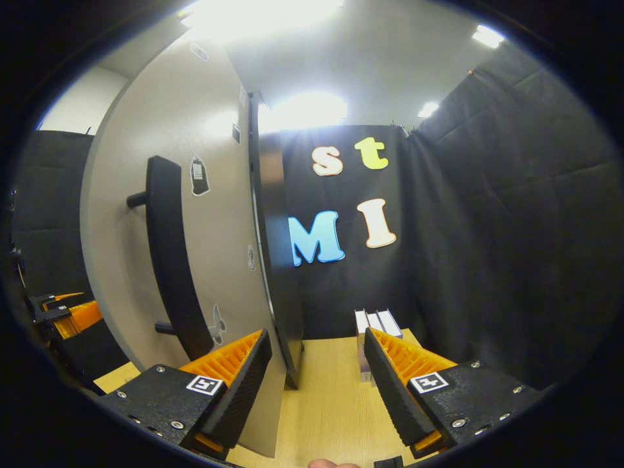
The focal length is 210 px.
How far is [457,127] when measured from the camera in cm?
75.1

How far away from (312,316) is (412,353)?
0.872m

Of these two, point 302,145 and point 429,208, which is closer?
point 429,208

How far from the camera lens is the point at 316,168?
1283 millimetres

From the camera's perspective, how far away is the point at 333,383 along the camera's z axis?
46.5 centimetres

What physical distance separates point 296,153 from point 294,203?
48.8 cm

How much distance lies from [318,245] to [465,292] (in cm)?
75.3

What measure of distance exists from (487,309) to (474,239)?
35.4cm

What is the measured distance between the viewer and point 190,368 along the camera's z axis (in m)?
0.076

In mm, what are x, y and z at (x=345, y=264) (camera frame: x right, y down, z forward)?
(160, 164, 980)

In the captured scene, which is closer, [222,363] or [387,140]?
[222,363]

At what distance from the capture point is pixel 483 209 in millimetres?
659

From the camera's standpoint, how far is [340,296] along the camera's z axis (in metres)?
0.918

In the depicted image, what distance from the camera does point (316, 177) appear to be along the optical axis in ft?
4.082

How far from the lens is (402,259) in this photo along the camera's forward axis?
968 mm

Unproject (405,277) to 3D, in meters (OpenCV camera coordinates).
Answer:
(0.461, 0.241, 0.940)

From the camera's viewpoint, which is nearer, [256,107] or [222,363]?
[222,363]

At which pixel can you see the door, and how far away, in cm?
(211, 215), 23.7 cm
